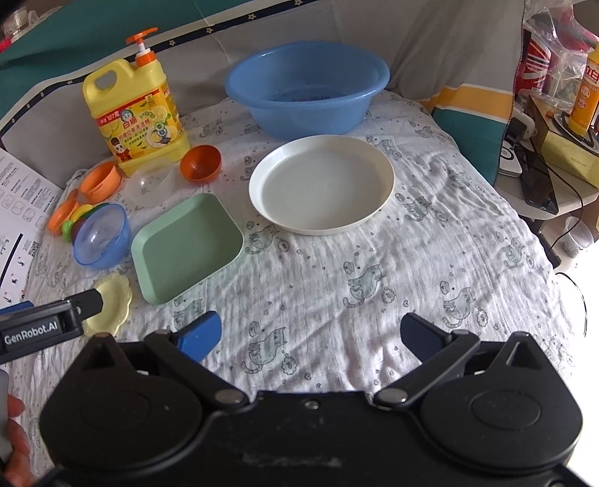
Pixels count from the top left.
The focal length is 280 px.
depth reading for pixel column 134, row 324 (cm): 27
pixel column 366, row 364 vs pixel column 143, row 265 farther: pixel column 143, row 265
z offset pixel column 93, row 203 from pixel column 477, row 347 (cm): 34
nearer item, pixel column 147, row 231 vs pixel column 302, row 304: pixel column 302, row 304
spatial distance pixel column 147, row 231 to pixel column 302, row 304 (cm): 25
